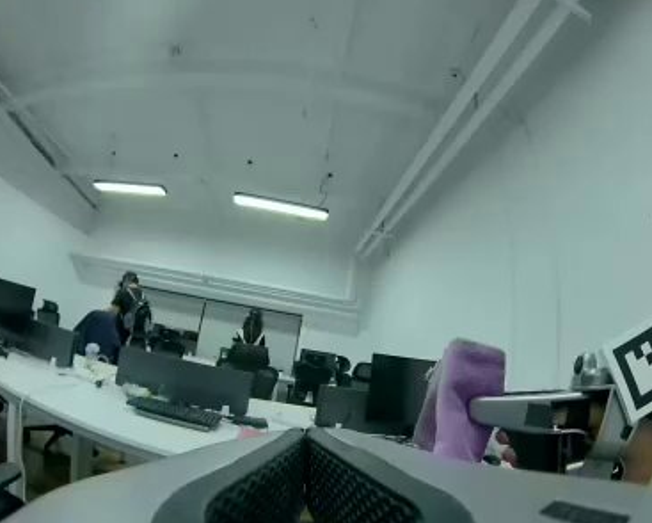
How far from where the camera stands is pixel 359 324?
451.0cm

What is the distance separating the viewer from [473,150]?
88.18 inches

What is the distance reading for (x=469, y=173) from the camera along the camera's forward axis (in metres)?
2.249

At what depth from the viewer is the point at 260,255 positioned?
4.268 m

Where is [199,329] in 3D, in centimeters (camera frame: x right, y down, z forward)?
(-217.0, 115.2, 420.1)

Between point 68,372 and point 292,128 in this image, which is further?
point 292,128

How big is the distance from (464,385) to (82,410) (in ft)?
4.237

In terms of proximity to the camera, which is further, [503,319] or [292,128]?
[292,128]

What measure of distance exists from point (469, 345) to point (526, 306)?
150.7 centimetres

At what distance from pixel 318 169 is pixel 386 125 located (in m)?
1.056

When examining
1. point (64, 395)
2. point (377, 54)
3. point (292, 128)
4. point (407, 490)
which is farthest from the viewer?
point (292, 128)

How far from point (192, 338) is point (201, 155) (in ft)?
9.646

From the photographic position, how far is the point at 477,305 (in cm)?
182.2

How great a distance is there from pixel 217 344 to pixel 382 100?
4.145m

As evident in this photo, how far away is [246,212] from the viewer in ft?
14.175

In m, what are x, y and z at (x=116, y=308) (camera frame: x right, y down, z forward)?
(-1.917, 0.387, 2.013)

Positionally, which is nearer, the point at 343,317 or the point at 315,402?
the point at 315,402

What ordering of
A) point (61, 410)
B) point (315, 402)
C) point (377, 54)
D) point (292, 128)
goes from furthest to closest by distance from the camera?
1. point (315, 402)
2. point (292, 128)
3. point (377, 54)
4. point (61, 410)

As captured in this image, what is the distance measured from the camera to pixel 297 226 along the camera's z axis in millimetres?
4473

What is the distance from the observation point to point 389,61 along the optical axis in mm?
2076

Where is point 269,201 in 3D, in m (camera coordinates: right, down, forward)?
(-0.676, -0.729, 3.188)

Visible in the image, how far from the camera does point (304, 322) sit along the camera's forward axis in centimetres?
444.2

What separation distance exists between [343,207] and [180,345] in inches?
116.83
